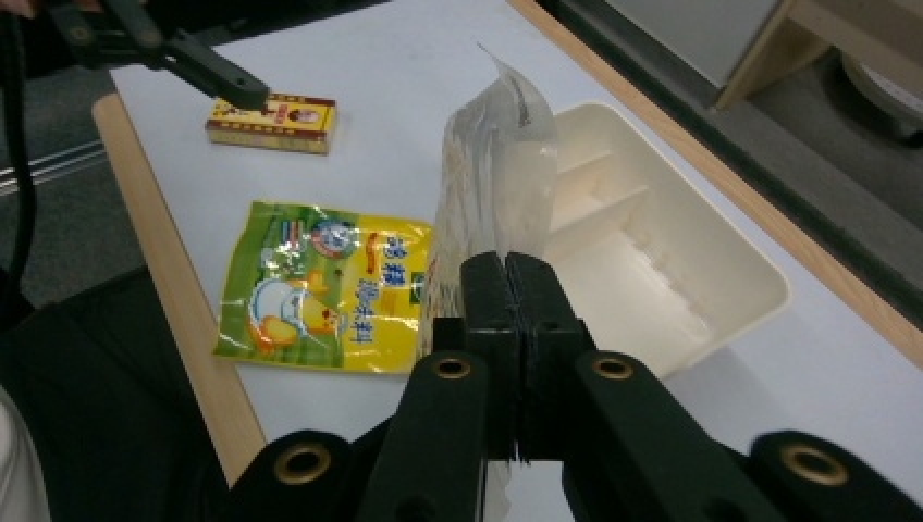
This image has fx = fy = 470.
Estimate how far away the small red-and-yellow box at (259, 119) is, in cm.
47.4
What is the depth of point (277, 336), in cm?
36.8
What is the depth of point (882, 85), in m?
1.46
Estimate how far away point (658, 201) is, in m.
0.41
